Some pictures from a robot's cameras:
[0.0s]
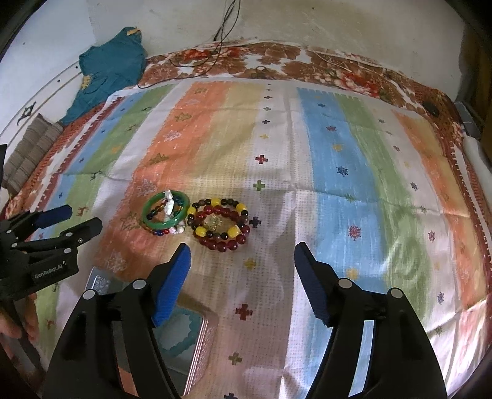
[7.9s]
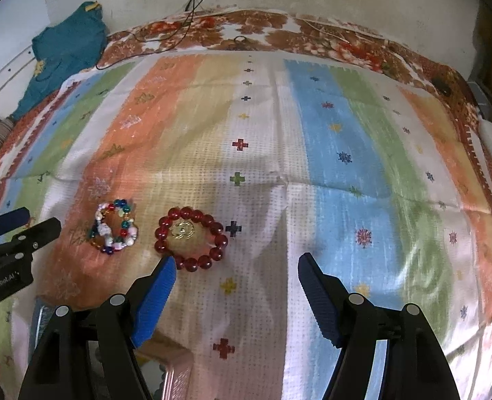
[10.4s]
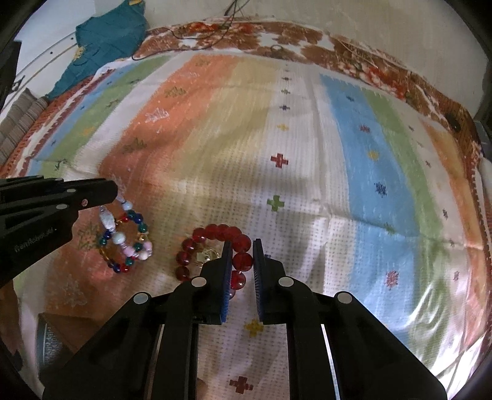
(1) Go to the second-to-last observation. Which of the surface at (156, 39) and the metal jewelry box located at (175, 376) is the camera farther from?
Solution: surface at (156, 39)
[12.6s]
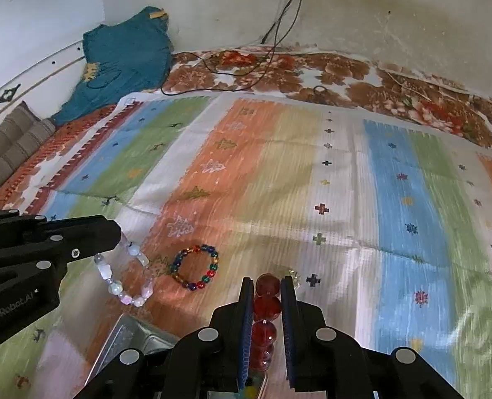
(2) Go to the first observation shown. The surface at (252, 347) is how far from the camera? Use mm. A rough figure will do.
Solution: 156
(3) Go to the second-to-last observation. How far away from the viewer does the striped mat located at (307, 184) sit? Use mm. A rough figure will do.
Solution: 188
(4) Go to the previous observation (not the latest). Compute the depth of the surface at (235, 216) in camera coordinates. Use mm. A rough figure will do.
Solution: 172
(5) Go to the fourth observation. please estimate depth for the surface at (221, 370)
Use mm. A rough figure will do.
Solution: 60
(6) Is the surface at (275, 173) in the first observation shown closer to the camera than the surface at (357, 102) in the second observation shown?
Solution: yes
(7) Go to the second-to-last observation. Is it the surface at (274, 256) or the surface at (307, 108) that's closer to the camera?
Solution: surface at (274, 256)
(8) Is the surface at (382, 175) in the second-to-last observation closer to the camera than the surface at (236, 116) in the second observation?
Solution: yes
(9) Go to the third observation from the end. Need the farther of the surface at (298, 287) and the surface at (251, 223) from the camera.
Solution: surface at (251, 223)
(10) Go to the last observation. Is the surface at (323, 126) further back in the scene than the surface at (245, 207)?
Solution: yes
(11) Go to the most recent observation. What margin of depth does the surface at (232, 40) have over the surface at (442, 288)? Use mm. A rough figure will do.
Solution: 607
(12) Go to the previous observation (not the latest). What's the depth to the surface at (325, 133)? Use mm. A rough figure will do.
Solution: 233
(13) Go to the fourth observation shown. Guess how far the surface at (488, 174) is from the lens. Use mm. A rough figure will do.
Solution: 403
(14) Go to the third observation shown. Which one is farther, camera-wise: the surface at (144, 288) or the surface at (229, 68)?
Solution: surface at (229, 68)
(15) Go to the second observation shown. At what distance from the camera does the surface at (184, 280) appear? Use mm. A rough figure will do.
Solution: 179
